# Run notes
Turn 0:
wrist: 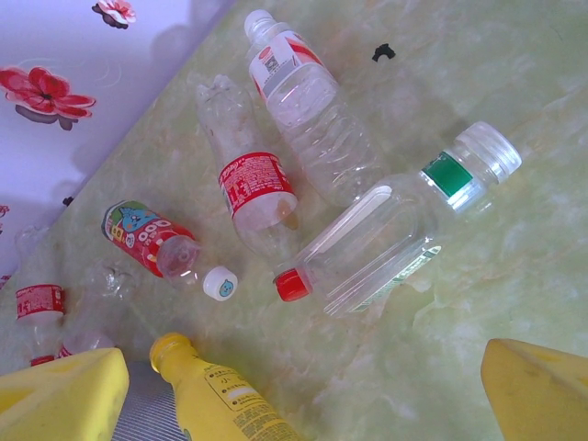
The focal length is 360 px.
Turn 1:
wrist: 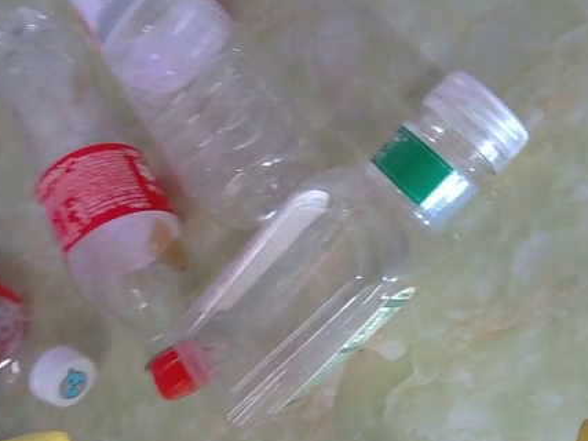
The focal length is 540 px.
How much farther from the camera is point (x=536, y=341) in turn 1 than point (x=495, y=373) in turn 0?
12.7 cm.
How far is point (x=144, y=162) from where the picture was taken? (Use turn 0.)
Approx. 51.9 cm.
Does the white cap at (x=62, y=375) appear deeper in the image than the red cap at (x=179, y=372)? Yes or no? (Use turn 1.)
Yes.
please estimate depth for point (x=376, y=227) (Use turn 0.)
Approx. 25.2 cm.
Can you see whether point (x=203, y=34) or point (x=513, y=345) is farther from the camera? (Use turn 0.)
Point (x=203, y=34).
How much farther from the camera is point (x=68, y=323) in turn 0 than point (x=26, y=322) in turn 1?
22.2 cm.
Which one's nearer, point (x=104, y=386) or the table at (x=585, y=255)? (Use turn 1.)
The table at (x=585, y=255).
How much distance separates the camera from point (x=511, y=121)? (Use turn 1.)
Approx. 19.3 cm.
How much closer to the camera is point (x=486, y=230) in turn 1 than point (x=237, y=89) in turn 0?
14.7 cm.
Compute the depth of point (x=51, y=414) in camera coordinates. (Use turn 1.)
Approx. 34.9 cm.
